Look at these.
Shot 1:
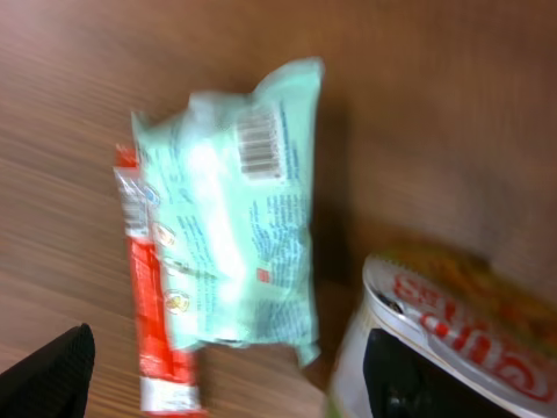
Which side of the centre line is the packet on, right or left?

left

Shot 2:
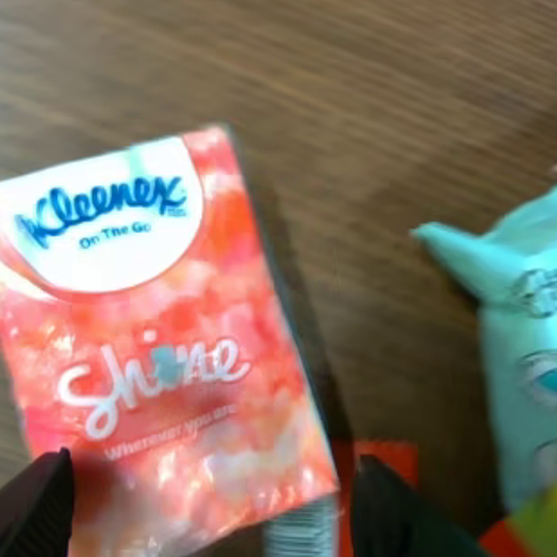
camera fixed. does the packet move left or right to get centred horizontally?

right

